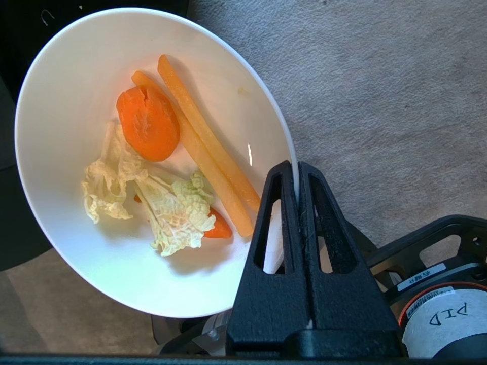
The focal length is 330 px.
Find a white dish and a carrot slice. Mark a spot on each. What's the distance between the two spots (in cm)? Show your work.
White dish: pixel (180, 285), depth: about 16.2 cm
Carrot slice: pixel (146, 114), depth: about 14.8 cm
Gap across the image: about 8.3 cm
Depth gap = 16.2 - 14.8 = 1.4 cm
Distance = sqrt(gap across the image^2 + depth gap^2) = sqrt(8.3^2 + 1.4^2) = 8.4 cm
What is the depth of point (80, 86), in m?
0.14
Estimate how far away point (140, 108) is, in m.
0.15
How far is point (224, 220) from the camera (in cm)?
16.3
